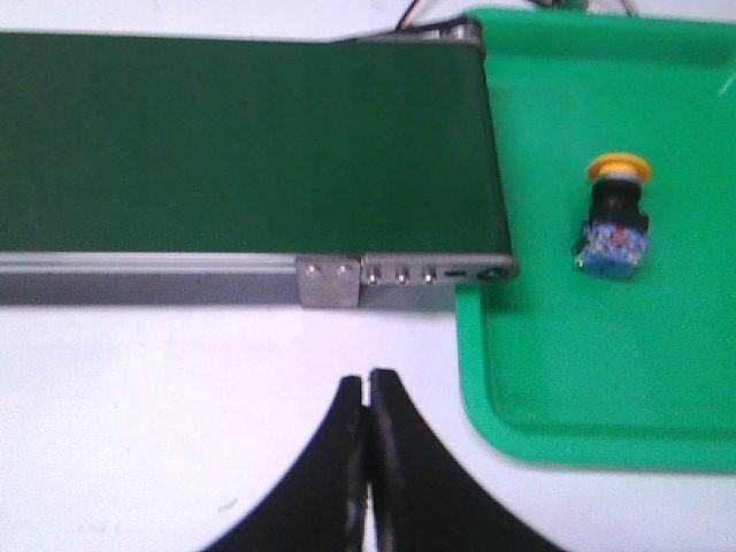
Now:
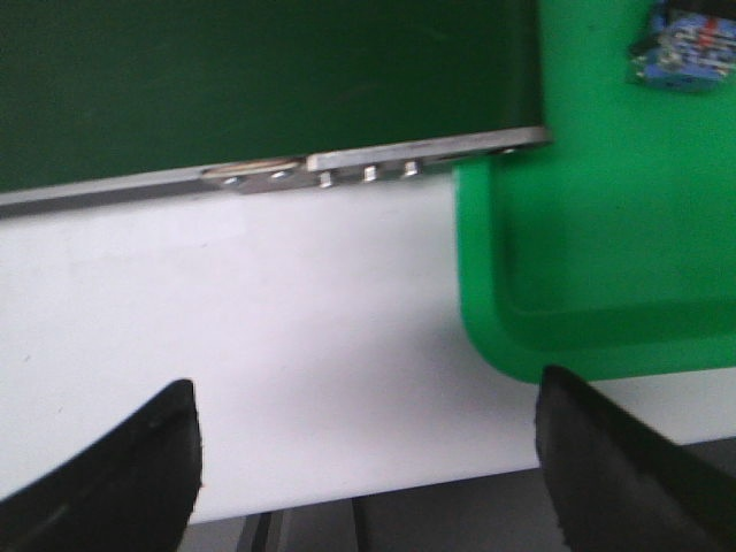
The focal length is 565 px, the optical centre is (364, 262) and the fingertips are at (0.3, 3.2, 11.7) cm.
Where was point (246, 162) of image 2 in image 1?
[323, 255]
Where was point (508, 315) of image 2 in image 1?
[498, 407]
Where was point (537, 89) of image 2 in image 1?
[507, 237]
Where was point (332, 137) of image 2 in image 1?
[379, 247]
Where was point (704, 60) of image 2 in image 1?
[618, 251]
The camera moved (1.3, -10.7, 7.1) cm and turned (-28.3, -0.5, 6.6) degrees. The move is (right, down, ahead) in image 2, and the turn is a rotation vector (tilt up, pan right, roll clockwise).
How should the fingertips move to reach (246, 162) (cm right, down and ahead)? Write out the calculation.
Match in image 1: (323, 255)
Lens distortion: small
With the camera's turn undone = (323, 255) rotated by (28.3, 0.5, -6.6) degrees = (304, -45)
Disparity in y = -45 - 162 = -207 px
Pixels from centre = -45 - 262 = -307 px
Depth = (focal length * move down - pixels from centre * move ahead) / disparity = (565 * (-10.7) - (-307) * 7.1) / (-207) = (-6045.5 - (-2179.7)) / (-207) = -3865.8 / (-207) = 18.7 cm
Right of the camera = (x - centre x) * depth / focal length = (246 - 364) * 18.7 / 565 = -3.9 cm
Down from the camera = (y - centre y) * depth / focal length = (162 - 262) * 18.7 / 565 = -3.3 cm
From the fingertips = (right, down, depth) - fingertips = (-3.9, -3.3, 18.7) - (0.3, 3.2, 11.7) = (-4.2, -6.5, 7.0) cm
Between the fingers? no
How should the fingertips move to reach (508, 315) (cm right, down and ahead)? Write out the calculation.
Match in image 1: (498, 407)
Lens distortion: small
With the camera's turn undone = (498, 407) rotated by (28.3, 0.5, -6.6) degrees = (503, 106)
Disparity in y = 106 - 315 = -209 px
Pixels from centre = 106 - 262 = -156 px
Depth = (focal length * move down - pixels from centre * move ahead) / disparity = (565 * (-10.7) - (-156) * 7.1) / (-209) = (-6045.5 - (-1107.6)) / (-209) = -4937.9 / (-209) = 23.6 cm
Right of the camera = (x - centre x) * depth / focal length = (508 - 364) * 23.6 / 565 = 6.0 cm
Down from the camera = (y - centre y) * depth / focal length = (315 - 262) * 23.6 / 565 = 2.2 cm
From the fingertips = (right, down, depth) - fingertips = (6.0, 2.2, 23.6) - (0.3, 3.2, 11.7) = (5.7, -1.0, 11.9) cm
Between the fingers? no
